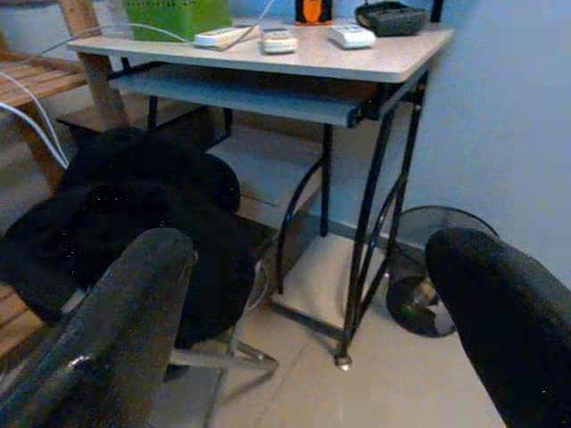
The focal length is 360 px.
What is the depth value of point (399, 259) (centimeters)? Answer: Approximately 106.3cm.
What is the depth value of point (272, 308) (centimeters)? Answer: Approximately 105.8cm.
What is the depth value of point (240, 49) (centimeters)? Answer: Approximately 61.2cm.
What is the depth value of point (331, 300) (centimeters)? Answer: Approximately 100.8cm.
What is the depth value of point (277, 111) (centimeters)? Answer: Approximately 59.1cm.
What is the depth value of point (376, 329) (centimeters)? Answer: Approximately 99.0cm.
